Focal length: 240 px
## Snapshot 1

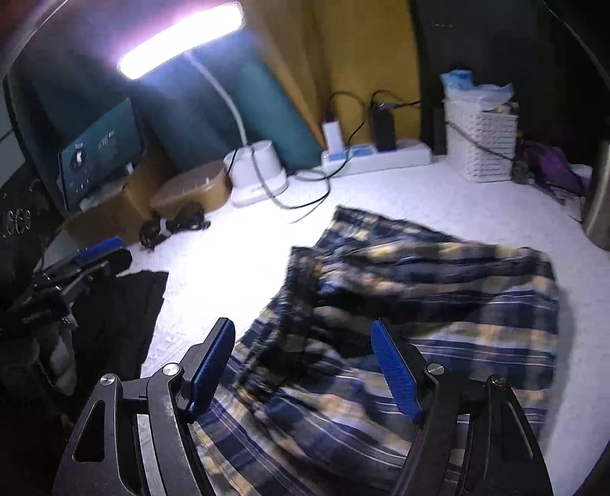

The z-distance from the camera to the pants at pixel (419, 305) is 14cm.
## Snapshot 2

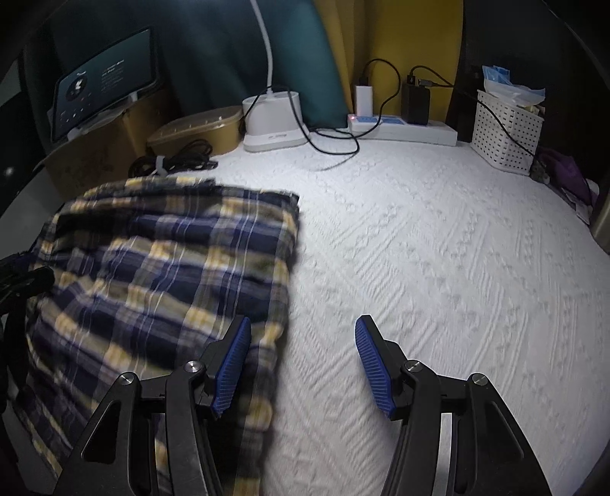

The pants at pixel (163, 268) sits 14cm from the camera.
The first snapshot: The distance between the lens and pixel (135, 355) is 22cm.
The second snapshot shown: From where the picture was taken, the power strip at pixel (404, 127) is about 30cm away.
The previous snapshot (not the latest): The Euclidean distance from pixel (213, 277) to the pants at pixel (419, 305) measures 24cm.
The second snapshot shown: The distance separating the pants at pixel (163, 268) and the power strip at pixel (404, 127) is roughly 37cm.
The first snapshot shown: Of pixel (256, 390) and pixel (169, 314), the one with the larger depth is pixel (169, 314).
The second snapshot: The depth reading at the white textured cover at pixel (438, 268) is 16cm.
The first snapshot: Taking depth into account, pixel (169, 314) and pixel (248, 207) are 21cm apart.
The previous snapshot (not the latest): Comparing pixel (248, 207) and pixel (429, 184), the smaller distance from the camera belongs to pixel (429, 184).
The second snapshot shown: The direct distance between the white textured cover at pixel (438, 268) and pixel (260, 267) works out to 13cm.
